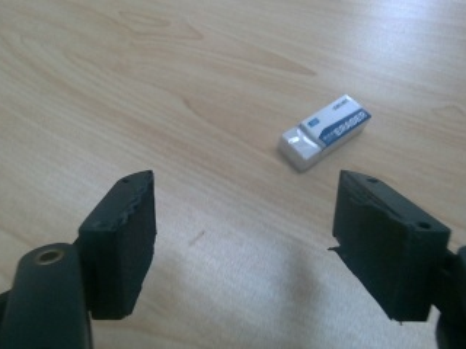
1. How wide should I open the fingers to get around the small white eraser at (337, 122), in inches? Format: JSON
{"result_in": 0.7}
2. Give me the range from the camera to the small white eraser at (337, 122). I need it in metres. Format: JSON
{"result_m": 0.146}
